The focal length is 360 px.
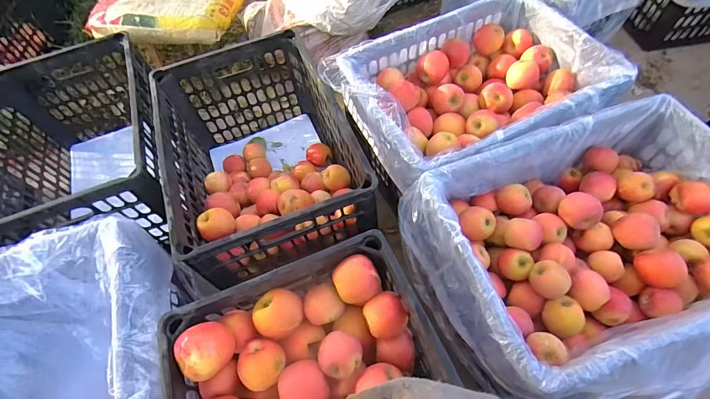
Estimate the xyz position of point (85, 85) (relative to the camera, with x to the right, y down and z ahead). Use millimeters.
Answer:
(-731, -309, 968)

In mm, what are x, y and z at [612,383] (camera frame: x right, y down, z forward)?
(311, 222, 432)

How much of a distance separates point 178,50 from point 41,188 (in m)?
0.651

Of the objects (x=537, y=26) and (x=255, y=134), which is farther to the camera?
(x=255, y=134)

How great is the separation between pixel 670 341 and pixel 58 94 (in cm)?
137.4

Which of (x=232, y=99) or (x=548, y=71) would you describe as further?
(x=232, y=99)

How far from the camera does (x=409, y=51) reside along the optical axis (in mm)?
840

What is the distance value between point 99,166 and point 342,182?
0.761 meters

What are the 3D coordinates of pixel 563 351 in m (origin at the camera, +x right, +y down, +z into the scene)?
(0.274, 0.200, 0.469)

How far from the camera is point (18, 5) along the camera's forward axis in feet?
3.864

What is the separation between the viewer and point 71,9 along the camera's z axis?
52.75 inches

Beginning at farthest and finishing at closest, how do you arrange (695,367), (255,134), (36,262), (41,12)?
(41,12)
(255,134)
(36,262)
(695,367)

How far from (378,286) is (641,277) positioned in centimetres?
41.5

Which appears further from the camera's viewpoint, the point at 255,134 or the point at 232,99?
the point at 255,134

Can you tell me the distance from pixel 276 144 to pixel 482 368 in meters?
0.743

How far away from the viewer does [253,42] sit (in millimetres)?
828

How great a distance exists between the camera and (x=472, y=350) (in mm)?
553

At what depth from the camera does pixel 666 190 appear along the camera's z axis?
2.083 feet

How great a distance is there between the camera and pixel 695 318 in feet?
1.477

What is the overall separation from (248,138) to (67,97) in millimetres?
492

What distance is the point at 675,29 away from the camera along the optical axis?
1106mm

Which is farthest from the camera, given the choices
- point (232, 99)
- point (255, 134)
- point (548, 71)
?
point (255, 134)

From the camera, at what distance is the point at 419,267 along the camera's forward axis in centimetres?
62.7
